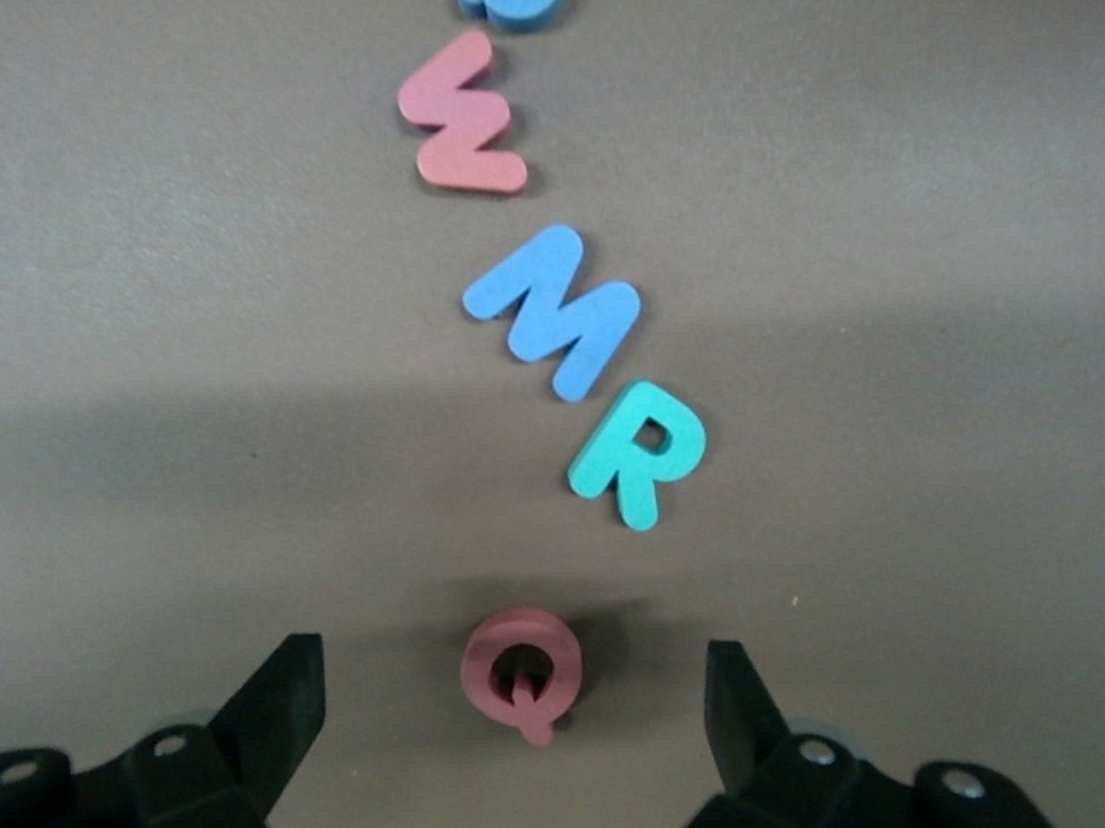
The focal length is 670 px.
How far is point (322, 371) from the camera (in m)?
0.17
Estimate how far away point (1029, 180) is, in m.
0.16
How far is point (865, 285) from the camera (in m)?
0.17
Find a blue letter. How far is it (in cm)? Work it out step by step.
Position in the image: (589, 326)
Opposite edges: (508, 258), (612, 354)
Span in the image = √((612 - 508)² + (354 - 258)²) = 142 px
Actual span ≈ 3.4 cm
Depth = focal length × actual span / span in the image = 670 × 3.4 / 142 = 16.0 cm
